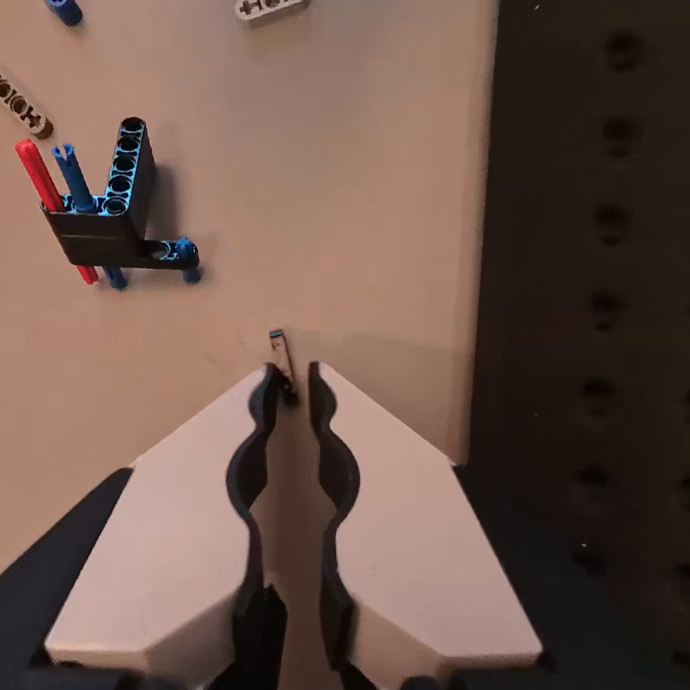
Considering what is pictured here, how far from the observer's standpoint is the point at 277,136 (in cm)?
16.7

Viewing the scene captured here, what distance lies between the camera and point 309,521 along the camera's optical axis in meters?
0.14

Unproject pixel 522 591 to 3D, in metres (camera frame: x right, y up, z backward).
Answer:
(0.025, -0.036, -0.069)

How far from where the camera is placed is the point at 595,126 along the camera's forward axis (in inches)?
5.64

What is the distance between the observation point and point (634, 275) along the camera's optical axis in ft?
0.45

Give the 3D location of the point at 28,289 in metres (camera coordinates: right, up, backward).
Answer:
(-0.105, 0.017, -0.159)

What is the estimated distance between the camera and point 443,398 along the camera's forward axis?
151mm

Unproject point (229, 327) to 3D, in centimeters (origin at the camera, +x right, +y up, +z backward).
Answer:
(-3.7, 0.4, -15.6)

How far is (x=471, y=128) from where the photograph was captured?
0.544 feet

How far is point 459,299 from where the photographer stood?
157mm

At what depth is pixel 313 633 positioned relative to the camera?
13.9 centimetres

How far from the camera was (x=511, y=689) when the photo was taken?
0.06 meters
